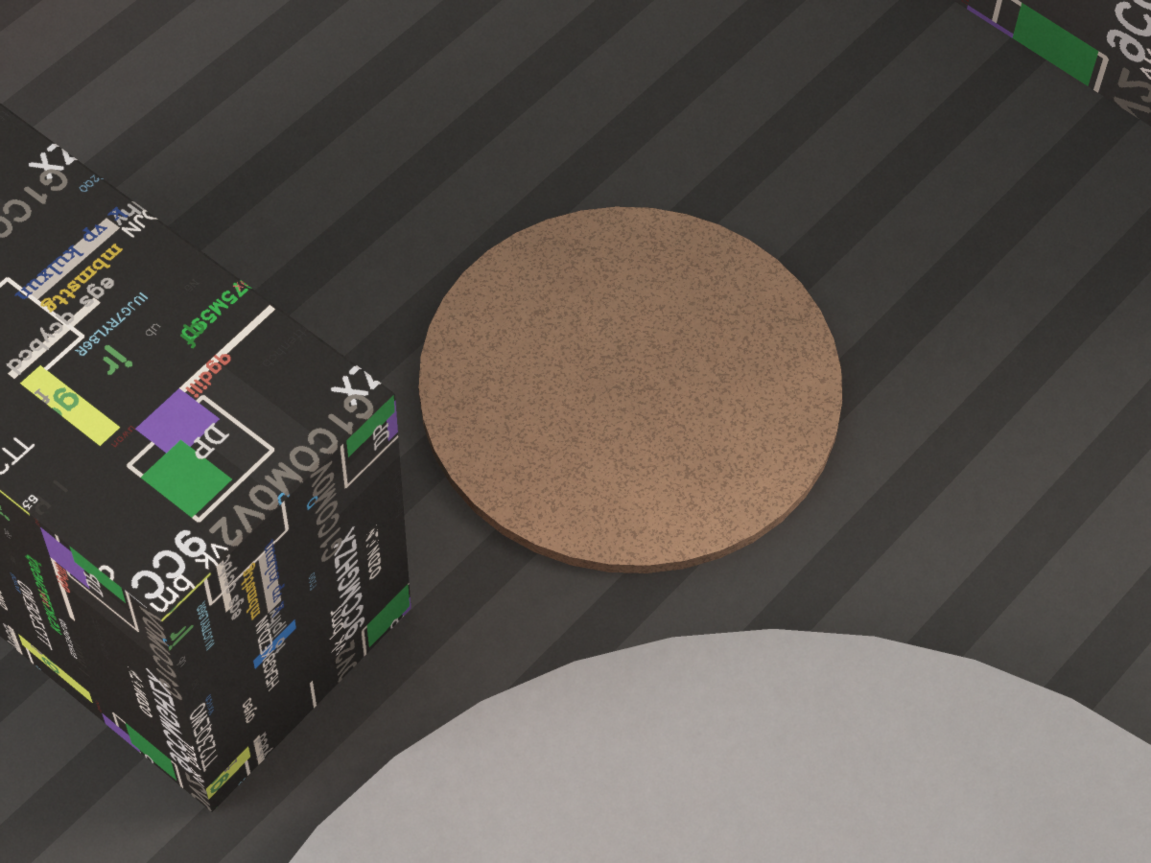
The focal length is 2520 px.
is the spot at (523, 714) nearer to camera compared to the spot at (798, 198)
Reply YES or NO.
YES
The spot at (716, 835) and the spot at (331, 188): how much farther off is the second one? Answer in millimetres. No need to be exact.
98
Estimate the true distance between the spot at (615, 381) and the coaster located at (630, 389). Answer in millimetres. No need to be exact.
4
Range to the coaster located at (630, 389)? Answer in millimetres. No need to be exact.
615
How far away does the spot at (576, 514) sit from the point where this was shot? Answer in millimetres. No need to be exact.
597
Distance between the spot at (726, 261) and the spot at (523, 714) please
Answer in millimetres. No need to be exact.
142
